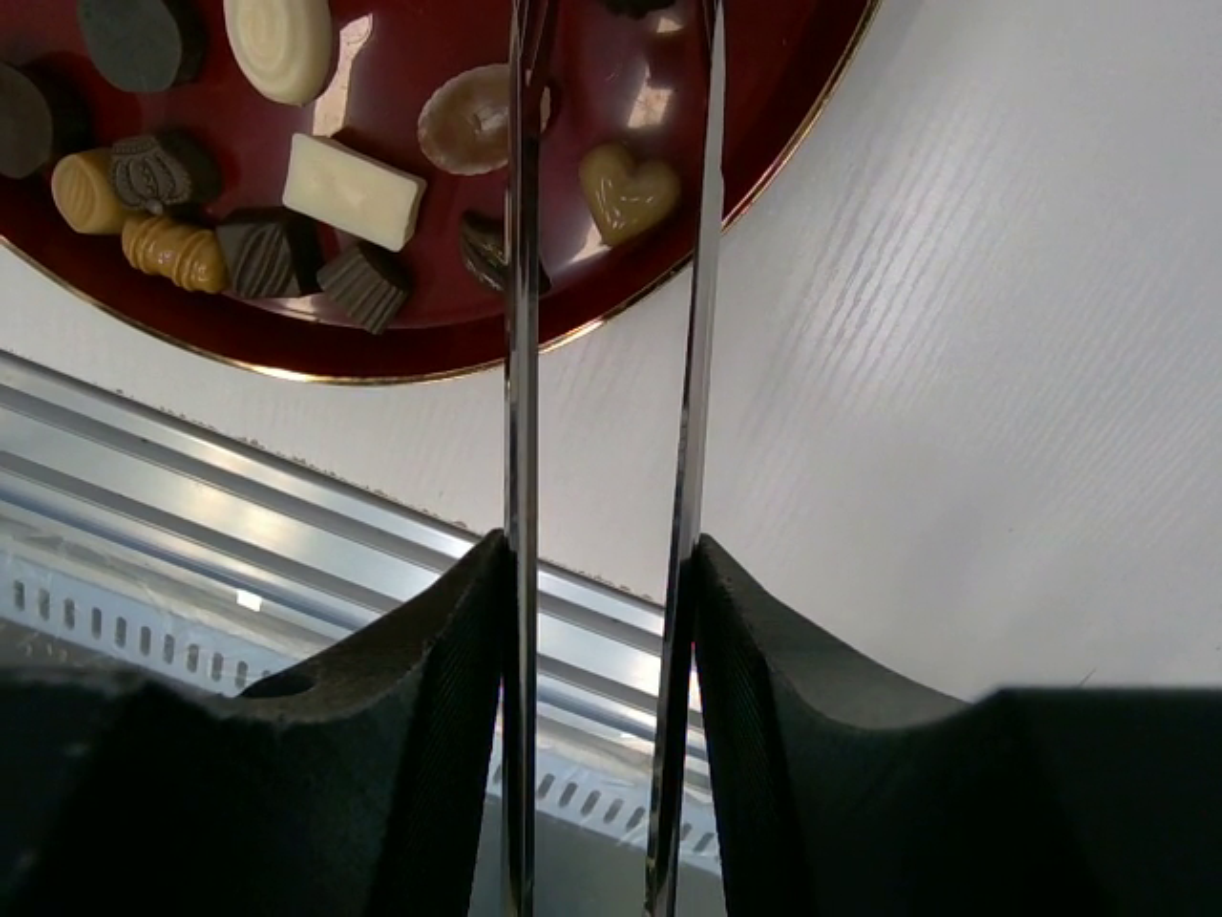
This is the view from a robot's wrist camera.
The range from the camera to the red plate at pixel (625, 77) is 0.203 meters.
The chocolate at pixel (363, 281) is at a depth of 0.220 meters.
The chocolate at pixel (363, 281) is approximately 0.023 meters in width.
